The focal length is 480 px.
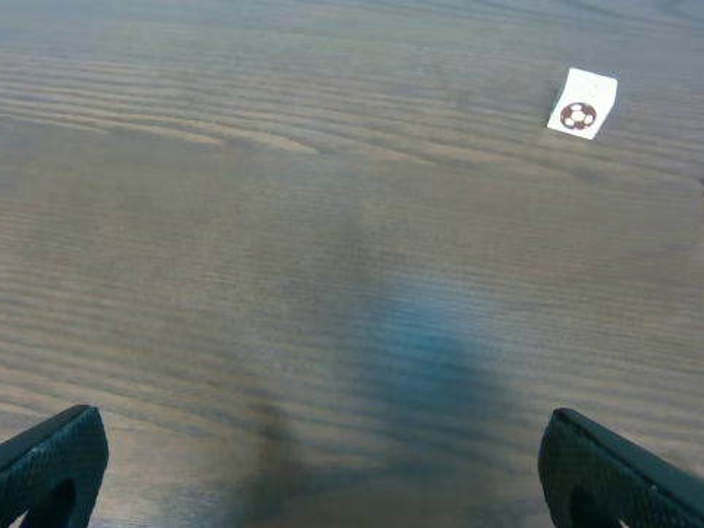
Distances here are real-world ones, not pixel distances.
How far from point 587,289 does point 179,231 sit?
0.718 feet

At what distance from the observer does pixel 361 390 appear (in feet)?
0.695

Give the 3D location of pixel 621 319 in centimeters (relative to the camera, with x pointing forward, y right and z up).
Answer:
(24.6, 13.4, -2.7)

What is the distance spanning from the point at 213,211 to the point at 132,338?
0.084 m

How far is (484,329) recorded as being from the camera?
0.773 feet

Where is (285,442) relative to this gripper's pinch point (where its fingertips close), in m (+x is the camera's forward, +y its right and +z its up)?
(0.101, -0.020, -0.040)

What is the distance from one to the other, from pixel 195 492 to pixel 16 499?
128mm

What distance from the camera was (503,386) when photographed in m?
0.220

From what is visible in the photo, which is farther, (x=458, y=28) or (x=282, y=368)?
(x=458, y=28)

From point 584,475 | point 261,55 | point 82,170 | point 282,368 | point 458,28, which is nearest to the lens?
point 584,475

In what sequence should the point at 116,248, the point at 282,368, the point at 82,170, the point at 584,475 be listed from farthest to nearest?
the point at 82,170 > the point at 116,248 > the point at 282,368 > the point at 584,475

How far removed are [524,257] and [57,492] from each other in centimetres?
23.9

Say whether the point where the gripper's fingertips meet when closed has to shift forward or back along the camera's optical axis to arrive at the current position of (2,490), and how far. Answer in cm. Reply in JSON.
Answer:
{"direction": "back", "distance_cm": 3.2}

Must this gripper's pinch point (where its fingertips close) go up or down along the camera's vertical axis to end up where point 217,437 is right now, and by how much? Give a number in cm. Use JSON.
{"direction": "down", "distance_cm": 3.8}

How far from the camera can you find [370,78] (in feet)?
1.157

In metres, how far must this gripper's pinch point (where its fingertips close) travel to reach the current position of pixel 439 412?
0.127

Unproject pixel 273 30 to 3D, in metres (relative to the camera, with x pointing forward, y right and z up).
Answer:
(0.384, -0.065, 0.191)

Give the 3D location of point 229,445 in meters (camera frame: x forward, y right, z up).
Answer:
(0.193, -0.051, -0.075)

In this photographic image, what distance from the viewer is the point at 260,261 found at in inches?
9.76

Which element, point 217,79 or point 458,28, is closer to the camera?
point 217,79

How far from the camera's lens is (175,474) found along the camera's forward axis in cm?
18.4

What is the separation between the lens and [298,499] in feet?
0.603

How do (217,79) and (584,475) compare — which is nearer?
(584,475)

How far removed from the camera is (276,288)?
240 mm

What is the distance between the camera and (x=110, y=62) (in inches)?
13.49

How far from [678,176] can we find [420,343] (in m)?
0.215

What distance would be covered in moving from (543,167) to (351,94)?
0.456 ft
